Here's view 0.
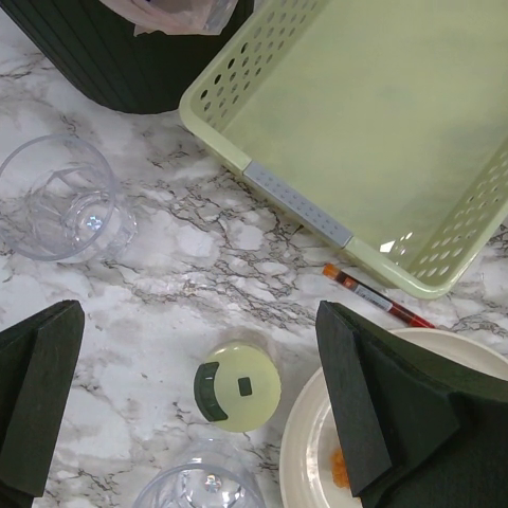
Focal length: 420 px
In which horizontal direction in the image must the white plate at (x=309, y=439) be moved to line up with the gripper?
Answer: left
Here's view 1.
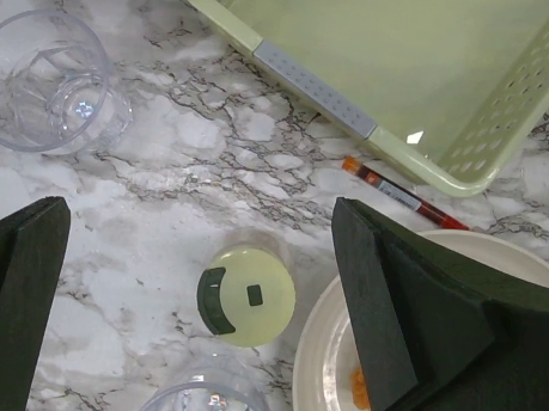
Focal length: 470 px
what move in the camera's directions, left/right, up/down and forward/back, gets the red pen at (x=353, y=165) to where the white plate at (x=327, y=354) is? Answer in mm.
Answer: 22 left, 125 down, 19 back
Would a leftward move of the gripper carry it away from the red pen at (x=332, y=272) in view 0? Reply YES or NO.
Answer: YES.
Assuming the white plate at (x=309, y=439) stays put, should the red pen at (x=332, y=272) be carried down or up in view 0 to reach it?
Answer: down
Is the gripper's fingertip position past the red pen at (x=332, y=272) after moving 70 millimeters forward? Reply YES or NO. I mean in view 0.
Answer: NO.
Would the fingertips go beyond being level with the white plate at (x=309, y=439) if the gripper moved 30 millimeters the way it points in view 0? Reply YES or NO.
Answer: YES.
